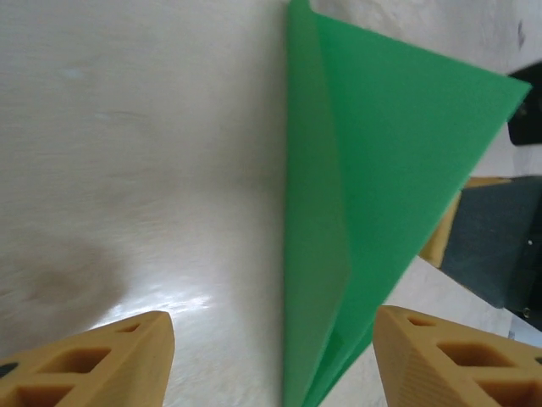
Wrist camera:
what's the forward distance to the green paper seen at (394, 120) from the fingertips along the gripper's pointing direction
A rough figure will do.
0.04 m
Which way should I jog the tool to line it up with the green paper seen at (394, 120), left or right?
Right
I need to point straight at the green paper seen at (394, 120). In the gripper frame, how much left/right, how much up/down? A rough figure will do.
0.04 m to the right, 0.05 m up
